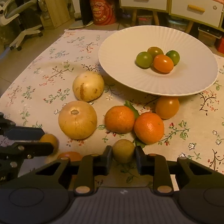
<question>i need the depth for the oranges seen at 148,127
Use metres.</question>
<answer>0.150 m</answer>
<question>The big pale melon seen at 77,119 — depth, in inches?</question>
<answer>6.3 in</answer>
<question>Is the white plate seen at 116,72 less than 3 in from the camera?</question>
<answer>No</answer>
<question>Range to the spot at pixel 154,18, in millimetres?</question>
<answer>868 mm</answer>
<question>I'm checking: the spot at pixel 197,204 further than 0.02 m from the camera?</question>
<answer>Yes</answer>
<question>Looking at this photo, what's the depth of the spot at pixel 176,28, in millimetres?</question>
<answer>844 mm</answer>
